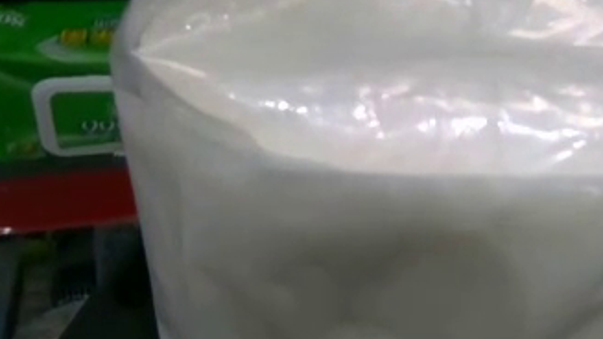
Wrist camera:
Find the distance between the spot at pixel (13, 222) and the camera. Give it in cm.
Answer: 43 cm
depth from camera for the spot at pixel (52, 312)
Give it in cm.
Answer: 73 cm
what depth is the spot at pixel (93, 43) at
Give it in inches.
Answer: 15 in
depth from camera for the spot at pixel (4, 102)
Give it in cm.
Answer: 38 cm
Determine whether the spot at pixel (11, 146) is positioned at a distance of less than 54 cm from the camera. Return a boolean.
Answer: true
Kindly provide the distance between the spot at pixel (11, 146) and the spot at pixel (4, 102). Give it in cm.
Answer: 4 cm
